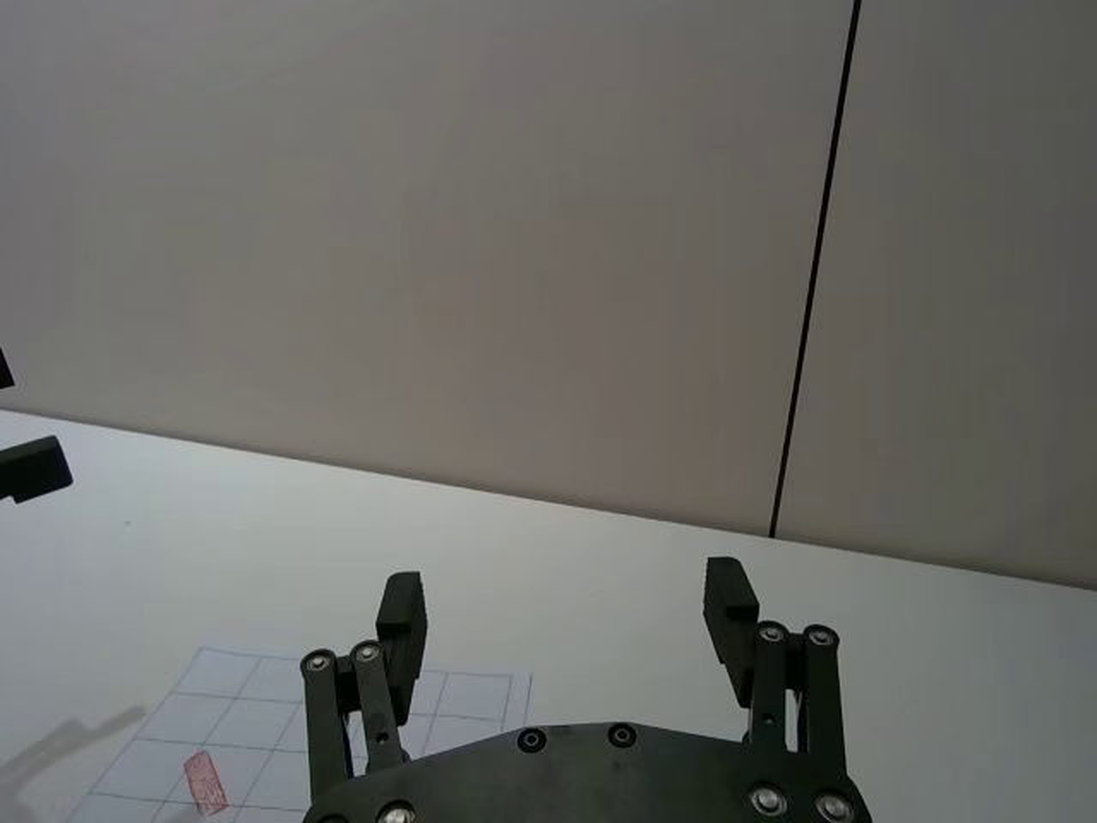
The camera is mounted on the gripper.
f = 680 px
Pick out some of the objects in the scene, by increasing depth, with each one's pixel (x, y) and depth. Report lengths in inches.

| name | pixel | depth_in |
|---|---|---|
| red block | [206, 789] | 12.9 |
| white grid paper | [242, 708] | 14.7 |

